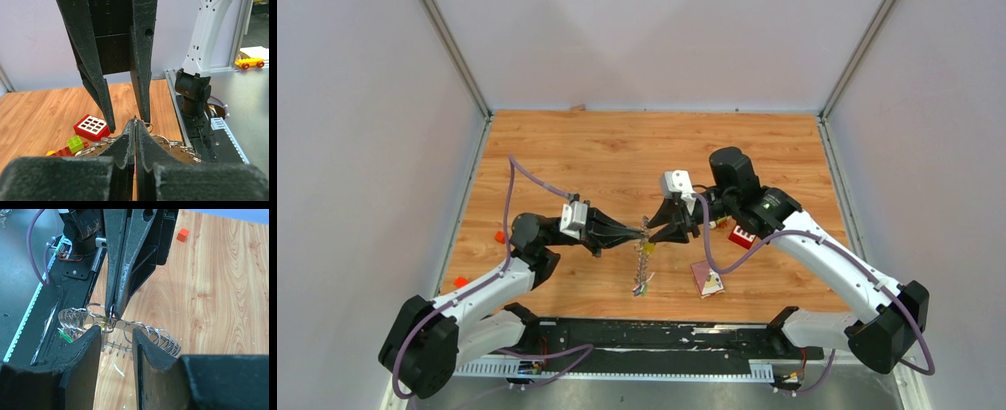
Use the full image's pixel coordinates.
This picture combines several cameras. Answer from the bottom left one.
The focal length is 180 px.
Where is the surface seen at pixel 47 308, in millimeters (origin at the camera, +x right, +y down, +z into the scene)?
(-213, -2, 427)

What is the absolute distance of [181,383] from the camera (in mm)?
37

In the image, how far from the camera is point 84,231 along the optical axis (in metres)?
0.390

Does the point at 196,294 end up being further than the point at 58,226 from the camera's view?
No

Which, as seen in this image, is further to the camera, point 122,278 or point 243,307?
point 243,307

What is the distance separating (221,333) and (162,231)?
14.27 inches

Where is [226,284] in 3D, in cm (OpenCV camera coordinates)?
(25.2, -7.0, 50.8)

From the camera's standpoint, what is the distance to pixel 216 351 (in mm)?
428

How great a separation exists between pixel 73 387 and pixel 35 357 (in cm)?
37.2

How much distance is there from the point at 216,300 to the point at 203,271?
0.299 ft

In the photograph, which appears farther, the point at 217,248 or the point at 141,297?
the point at 217,248

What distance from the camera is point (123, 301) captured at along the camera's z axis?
0.457 ft

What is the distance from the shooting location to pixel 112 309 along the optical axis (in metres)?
0.140

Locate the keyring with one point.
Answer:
(159, 336)

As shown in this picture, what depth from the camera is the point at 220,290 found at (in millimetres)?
497

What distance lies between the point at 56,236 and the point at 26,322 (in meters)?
0.274

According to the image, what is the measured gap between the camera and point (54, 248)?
503 mm

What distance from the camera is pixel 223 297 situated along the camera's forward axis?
0.489 m
